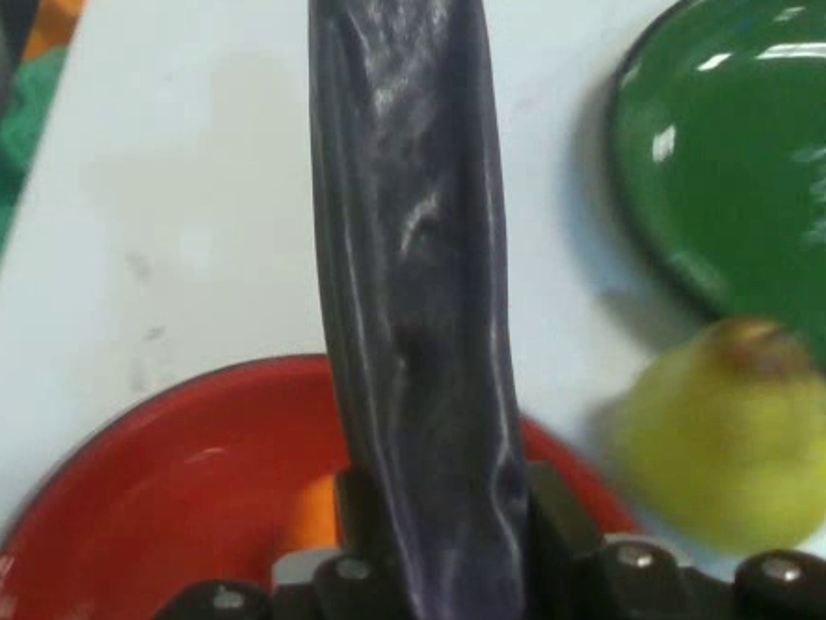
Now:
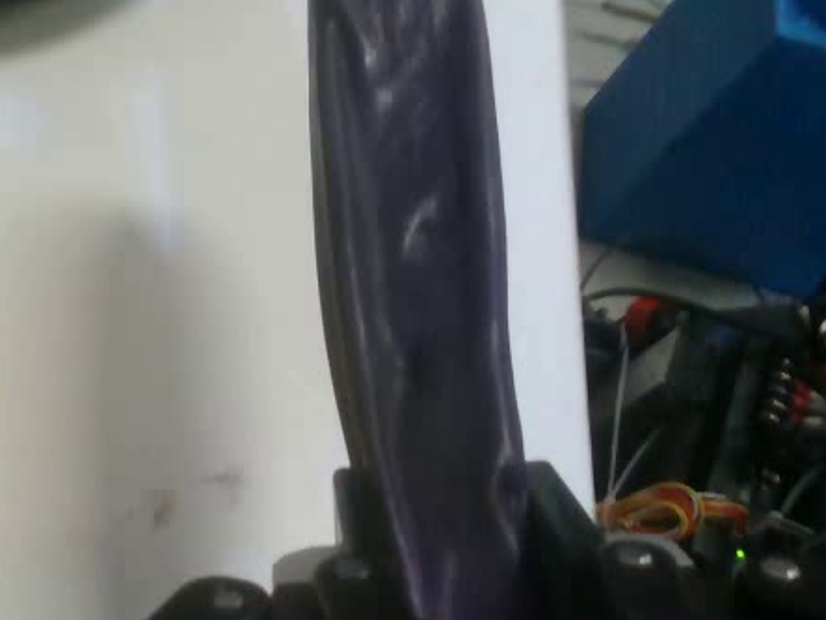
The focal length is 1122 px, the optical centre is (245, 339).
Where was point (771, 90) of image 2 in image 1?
out of view
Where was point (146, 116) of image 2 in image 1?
out of view
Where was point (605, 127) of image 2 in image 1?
out of view
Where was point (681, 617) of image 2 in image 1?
on the gripper
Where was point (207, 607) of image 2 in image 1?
on the gripper
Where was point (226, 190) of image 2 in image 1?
out of view
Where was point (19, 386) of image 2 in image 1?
out of view
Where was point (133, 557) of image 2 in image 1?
out of view
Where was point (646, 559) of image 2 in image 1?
on the gripper
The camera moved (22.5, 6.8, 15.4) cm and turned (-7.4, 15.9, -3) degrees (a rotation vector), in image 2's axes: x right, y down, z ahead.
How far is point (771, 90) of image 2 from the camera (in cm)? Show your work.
Same point in image 1: out of view, so can't triangulate
Depth by eye: about 82.7 cm
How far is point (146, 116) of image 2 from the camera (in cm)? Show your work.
Same point in image 1: out of view, so can't triangulate
Depth by eye: about 34.5 cm
